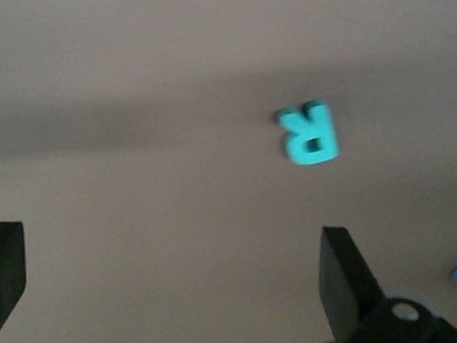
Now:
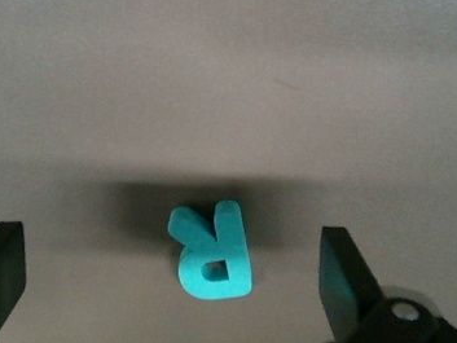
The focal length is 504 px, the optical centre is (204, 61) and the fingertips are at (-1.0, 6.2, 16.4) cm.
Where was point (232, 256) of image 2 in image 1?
[323, 134]
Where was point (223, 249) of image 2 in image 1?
[316, 130]
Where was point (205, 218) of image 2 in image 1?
[300, 112]
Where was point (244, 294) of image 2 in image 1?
[332, 157]
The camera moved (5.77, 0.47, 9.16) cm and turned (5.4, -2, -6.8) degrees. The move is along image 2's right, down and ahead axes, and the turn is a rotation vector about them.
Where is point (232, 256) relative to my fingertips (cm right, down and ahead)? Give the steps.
In image 1: (323, 134)
Lens distortion: small
Without the rotation = (323, 134) rotated by (-5.4, 2, 6.8) degrees = (332, 199)
Shift in x = 332 - 232 = 100 px
Pixels from centre = 332 - 204 = 128 px
Depth = (focal length · move right - pixels from centre · move ahead) / shift = (504 · 5.77 - 128 · 9.16) / 100 = (2908.08 - 1172.48) / 100 = 1735.6 / 100 = 17.4 cm
Right of the camera = (x - centre x) · depth / focal length = (232 - 204) · 17.4 / 504 = 1.0 cm
Down from the camera = (y - centre y) · depth / focal length = (256 - 61) · 17.4 / 504 = 6.7 cm
Offset = (right, down, depth) - fingertips = (1.0, 6.7, 17.4) - (-1.0, 6.2, 16.4) = (2.0, 0.5, 1.0) cm
Between the fingers? maybe
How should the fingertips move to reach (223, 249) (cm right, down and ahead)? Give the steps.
In image 1: (316, 130)
Lens distortion: small
Without the rotation = (316, 130) rotated by (-5.4, 2, 6.8) degrees = (325, 194)
Shift in x = 325 - 223 = 102 px
Pixels from centre = 325 - 204 = 121 px
Depth = (focal length · move right - pixels from centre · move ahead) / shift = (504 · 5.77 - 121 · 9.16) / 102 = (2908.08 - 1108.36) / 102 = 1799.72 / 102 = 17.6 cm
Right of the camera = (x - centre x) · depth / focal length = (223 - 204) · 17.6 / 504 = 0.7 cm
Down from the camera = (y - centre y) · depth / focal length = (249 - 61) · 17.6 / 504 = 6.6 cm
Offset = (right, down, depth) - fingertips = (0.7, 6.6, 17.6) - (-1.0, 6.2, 16.4) = (1.7, 0.4, 1.2) cm
Between the fingers? maybe
